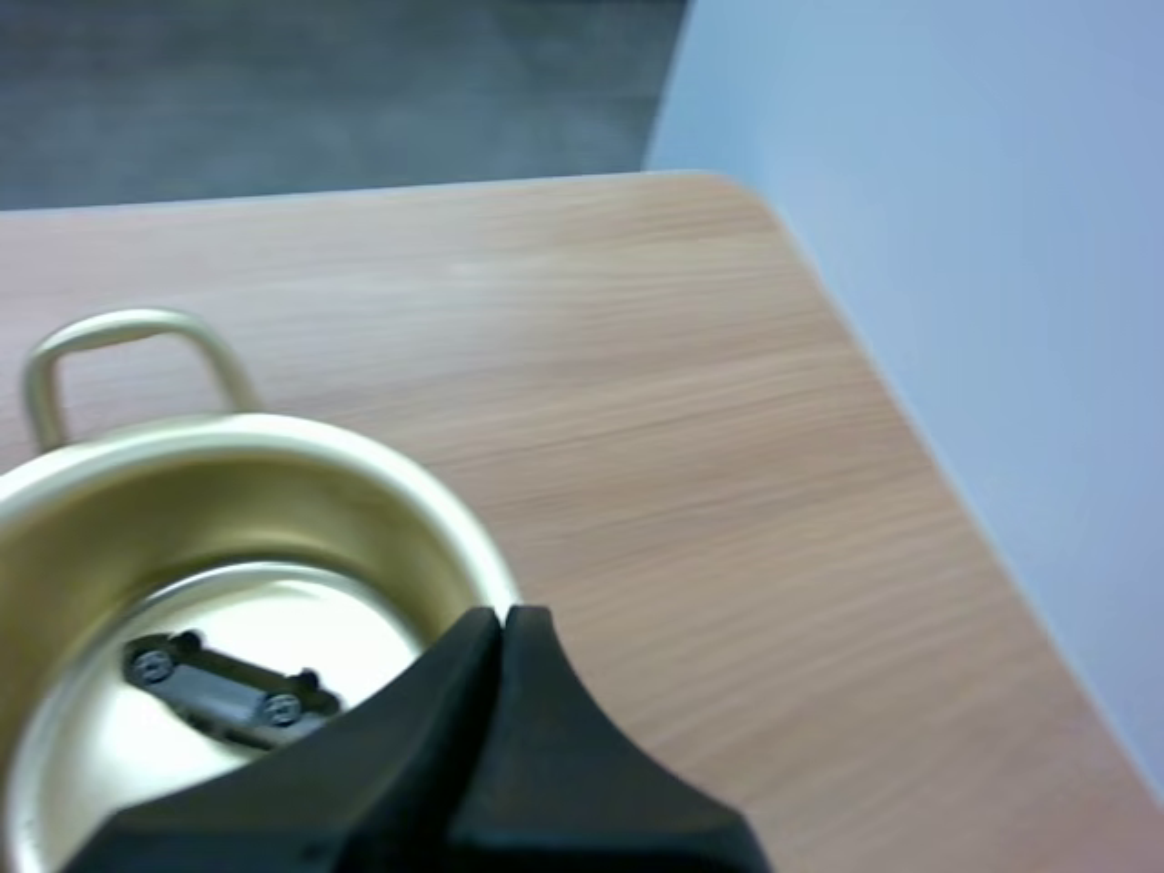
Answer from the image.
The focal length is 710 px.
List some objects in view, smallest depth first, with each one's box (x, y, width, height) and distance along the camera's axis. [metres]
black metal part: [122, 631, 220, 120], 0.205 m
gold metal pot: [0, 309, 518, 564], 0.233 m

